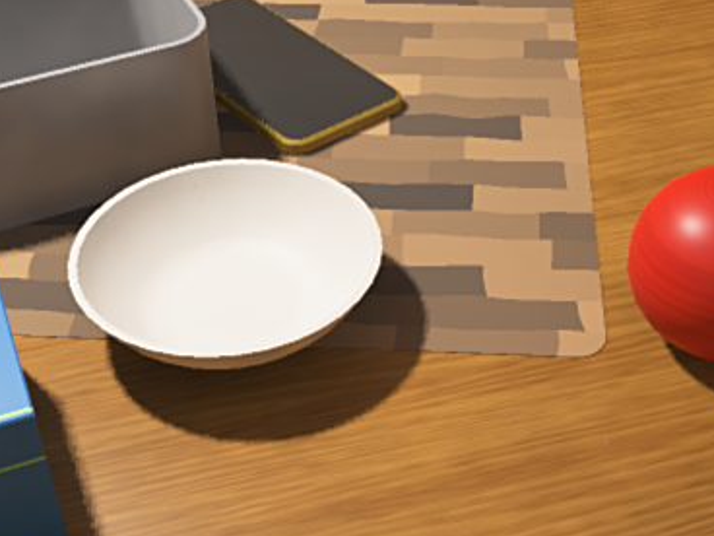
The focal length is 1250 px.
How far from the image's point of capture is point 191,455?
455mm

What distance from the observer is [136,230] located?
52.7 centimetres

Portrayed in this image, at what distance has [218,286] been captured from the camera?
521 mm

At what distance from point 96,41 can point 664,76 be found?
0.298 metres

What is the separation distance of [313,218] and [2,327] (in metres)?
0.159

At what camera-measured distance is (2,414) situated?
384 millimetres

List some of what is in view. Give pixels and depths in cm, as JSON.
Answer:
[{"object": "phone", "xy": [288, 78], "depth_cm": 64.1}, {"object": "bin", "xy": [53, 117], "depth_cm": 53.9}, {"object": "bowl", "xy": [226, 263], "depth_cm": 53.3}]

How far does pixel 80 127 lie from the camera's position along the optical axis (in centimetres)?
54.8

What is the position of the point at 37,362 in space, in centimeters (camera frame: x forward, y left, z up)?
(49.5, 12.7, -3.7)

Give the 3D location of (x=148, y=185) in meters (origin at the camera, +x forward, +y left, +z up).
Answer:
(0.531, 0.089, 0.035)

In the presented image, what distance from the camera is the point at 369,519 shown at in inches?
16.94

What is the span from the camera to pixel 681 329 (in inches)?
18.00

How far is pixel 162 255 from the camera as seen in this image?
530mm
